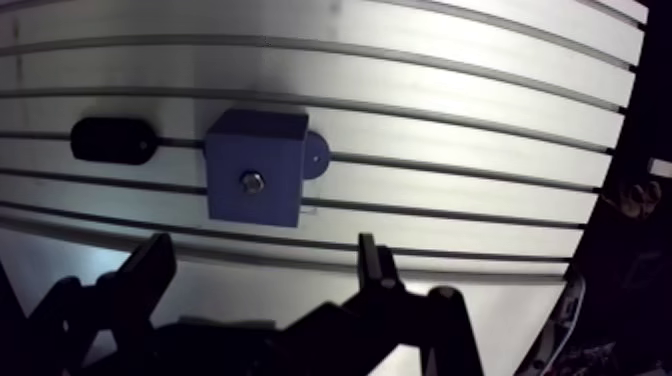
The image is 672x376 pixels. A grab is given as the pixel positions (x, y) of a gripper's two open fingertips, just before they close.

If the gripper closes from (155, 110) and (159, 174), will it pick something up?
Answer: No

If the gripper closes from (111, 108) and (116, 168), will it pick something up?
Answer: Yes

